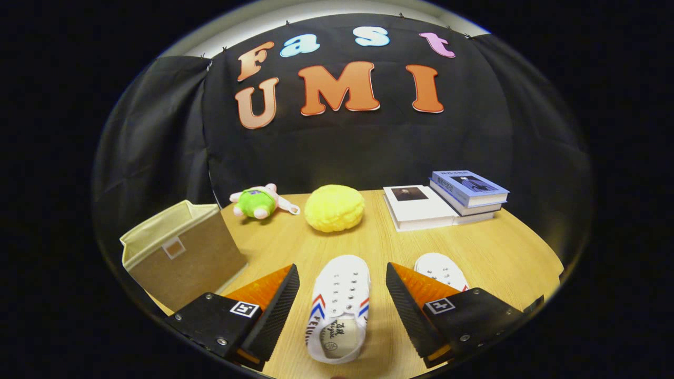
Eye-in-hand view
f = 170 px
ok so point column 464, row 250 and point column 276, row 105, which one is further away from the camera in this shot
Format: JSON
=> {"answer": "point column 276, row 105"}
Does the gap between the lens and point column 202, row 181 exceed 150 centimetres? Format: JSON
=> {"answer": false}
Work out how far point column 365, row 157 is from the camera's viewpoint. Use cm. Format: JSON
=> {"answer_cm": 73.2}
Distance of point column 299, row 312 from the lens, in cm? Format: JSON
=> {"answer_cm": 19.7}
